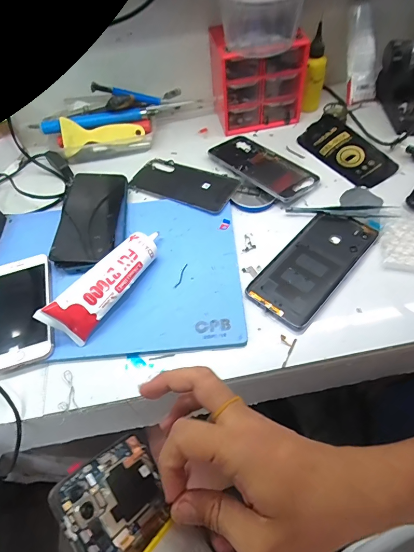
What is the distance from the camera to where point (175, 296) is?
0.39 m

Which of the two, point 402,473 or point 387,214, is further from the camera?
point 387,214

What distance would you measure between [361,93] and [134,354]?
60.8cm

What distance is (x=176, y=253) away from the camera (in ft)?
1.39

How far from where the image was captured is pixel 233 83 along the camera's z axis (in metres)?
0.55

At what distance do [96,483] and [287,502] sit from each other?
0.395ft

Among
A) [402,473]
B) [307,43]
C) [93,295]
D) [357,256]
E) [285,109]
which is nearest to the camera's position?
[402,473]

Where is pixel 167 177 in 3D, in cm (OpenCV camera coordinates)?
(-6.0, -14.9, 51.7)

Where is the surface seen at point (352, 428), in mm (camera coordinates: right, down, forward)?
(236, 249, 558)

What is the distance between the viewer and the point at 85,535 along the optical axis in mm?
201

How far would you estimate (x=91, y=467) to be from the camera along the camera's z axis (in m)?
0.23

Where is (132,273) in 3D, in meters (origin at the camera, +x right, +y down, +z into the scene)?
(-0.082, -0.003, 0.378)

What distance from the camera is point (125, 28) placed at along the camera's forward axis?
0.52m

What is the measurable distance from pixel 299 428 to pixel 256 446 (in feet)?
1.36

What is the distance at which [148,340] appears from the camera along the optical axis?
1.193 feet

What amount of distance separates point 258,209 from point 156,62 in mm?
322

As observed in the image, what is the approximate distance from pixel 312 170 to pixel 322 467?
399mm

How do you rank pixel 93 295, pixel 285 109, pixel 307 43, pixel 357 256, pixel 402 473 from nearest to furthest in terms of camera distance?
pixel 402 473 < pixel 93 295 < pixel 357 256 < pixel 307 43 < pixel 285 109

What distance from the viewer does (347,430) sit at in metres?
0.56

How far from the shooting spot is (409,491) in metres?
0.22

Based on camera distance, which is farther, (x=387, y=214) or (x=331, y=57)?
(x=331, y=57)

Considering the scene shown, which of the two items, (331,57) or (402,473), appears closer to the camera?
(402,473)

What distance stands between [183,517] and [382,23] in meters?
0.74
